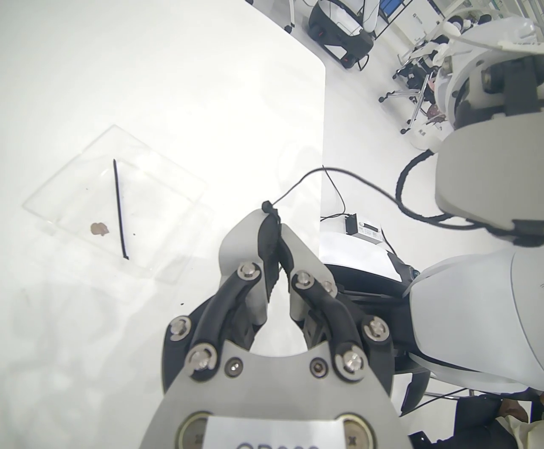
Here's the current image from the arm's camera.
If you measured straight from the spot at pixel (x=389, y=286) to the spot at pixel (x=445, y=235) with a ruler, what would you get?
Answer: 179.7 cm
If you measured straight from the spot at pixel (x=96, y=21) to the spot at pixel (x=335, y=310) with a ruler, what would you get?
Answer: 41.3 cm
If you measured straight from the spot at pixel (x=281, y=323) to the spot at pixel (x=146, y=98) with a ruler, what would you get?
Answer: 30.8 cm
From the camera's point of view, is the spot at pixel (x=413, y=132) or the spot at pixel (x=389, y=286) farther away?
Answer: the spot at pixel (x=413, y=132)
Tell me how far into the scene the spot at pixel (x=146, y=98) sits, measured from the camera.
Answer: 23.1 cm
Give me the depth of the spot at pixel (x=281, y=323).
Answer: 23.1 cm
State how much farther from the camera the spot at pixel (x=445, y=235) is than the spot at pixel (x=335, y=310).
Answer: 189.6 cm
